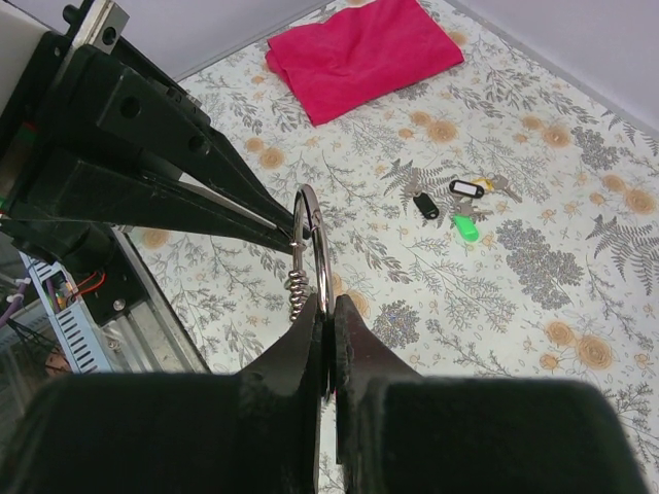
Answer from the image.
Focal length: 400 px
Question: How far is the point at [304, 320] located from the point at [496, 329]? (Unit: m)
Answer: About 0.429 m, straight-line.

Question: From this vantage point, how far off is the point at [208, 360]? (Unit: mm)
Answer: 480 mm, roughly.

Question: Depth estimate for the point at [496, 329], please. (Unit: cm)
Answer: About 48.2 cm.

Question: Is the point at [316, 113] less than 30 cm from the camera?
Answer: no

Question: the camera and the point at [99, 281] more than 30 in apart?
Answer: no

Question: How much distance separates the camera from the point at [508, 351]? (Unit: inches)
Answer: Depth: 18.5 in.

